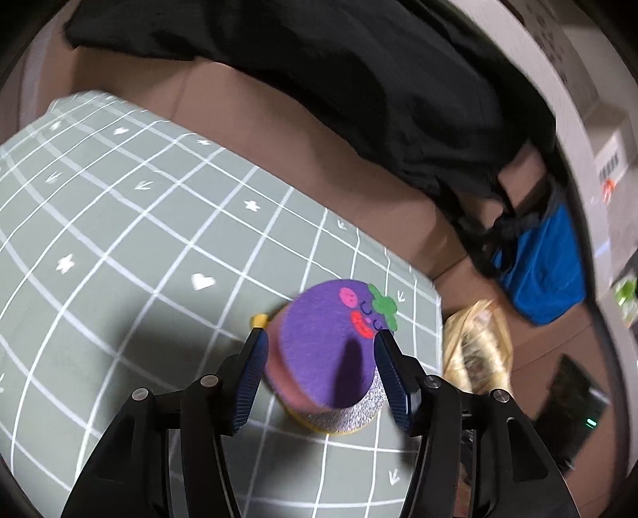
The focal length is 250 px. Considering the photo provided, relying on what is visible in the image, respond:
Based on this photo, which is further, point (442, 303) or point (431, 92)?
point (442, 303)

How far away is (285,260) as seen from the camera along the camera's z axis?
211 millimetres

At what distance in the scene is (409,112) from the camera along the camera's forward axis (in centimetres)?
17.1

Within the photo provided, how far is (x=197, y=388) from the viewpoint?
2.68 inches

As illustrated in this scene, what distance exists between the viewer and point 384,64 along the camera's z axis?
0.14 m

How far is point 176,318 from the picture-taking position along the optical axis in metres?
0.13

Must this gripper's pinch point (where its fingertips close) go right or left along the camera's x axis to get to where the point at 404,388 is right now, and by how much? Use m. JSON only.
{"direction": "right", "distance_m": 0.030}

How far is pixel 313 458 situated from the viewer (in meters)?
0.13

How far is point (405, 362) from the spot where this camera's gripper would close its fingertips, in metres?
0.06

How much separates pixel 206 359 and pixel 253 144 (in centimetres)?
23.2

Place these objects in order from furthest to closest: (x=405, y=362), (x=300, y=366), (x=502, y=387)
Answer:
(x=502, y=387)
(x=300, y=366)
(x=405, y=362)

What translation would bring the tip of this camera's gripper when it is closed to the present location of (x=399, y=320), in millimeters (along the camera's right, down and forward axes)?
(88, 22, 124)

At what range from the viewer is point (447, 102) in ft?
0.52

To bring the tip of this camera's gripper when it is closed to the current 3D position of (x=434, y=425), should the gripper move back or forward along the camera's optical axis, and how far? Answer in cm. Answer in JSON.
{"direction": "back", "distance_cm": 7.7}

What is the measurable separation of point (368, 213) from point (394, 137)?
0.11 m

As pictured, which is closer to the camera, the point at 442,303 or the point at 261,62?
the point at 261,62

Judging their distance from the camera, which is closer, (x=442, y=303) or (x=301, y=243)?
(x=301, y=243)

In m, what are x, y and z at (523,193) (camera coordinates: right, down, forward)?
(0.262, -0.097, 0.222)

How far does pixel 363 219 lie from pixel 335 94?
6.29 inches

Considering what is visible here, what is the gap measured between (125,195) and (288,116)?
0.18m

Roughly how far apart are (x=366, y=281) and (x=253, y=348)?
18.1 cm

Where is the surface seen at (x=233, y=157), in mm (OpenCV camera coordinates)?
(-98, -127, 245)

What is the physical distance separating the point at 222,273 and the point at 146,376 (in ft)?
0.30

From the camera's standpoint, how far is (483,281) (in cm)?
33.3

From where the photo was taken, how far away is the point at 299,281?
0.21 meters

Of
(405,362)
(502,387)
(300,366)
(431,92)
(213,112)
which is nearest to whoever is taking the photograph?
(405,362)

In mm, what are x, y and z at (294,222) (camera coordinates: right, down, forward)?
(-26, -48, 245)
